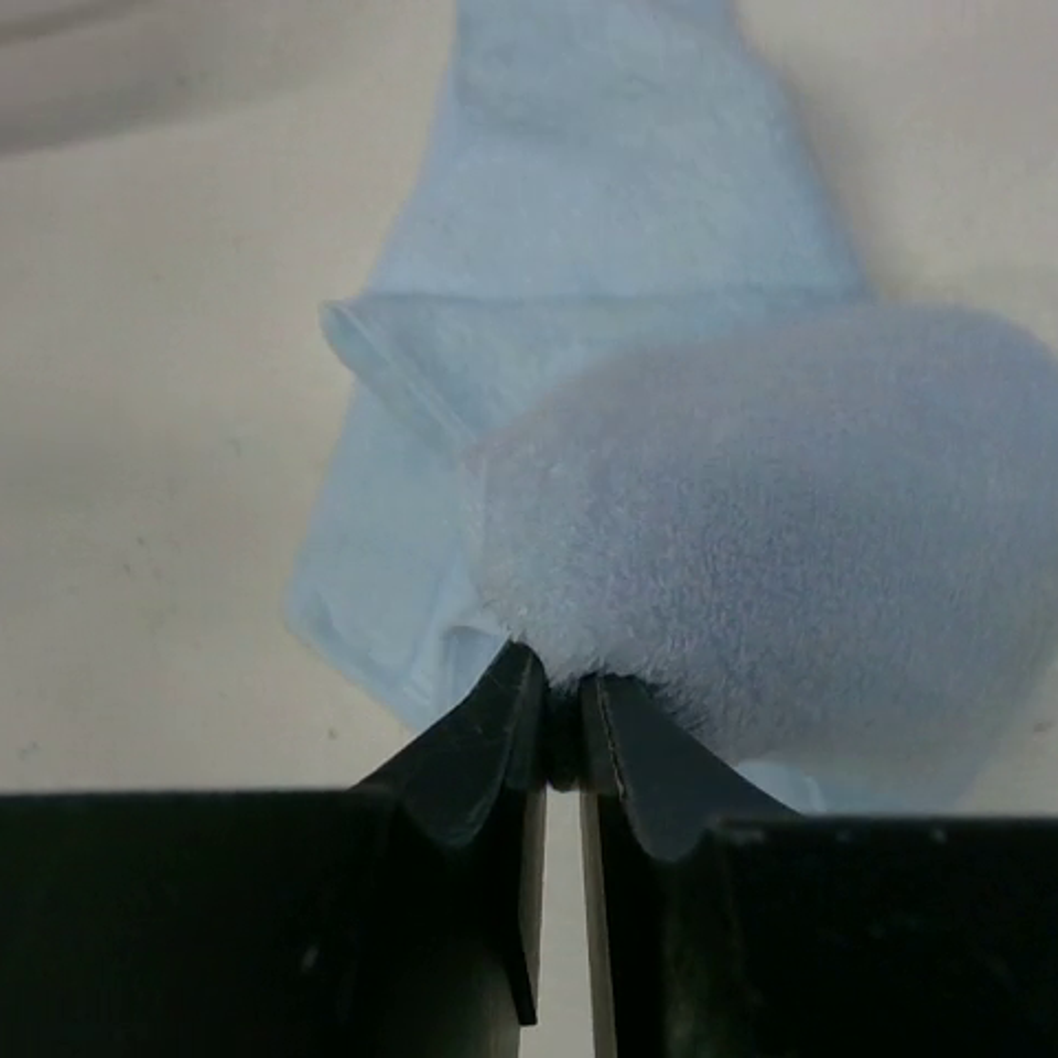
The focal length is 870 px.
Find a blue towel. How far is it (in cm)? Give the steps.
Position in the image: (620, 199)
Edge pixels: (291, 589), (749, 53)
Size in the image = sqrt((749 - 291)^2 + (589 - 53)^2) = 705 px
True size: about 24.7 cm
Distance = focal length * true size / size in the image = 870 * 24.7 / 705 = 30.5 cm
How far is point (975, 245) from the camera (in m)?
0.239
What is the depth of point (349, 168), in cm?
31.5
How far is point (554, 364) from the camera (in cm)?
28.1
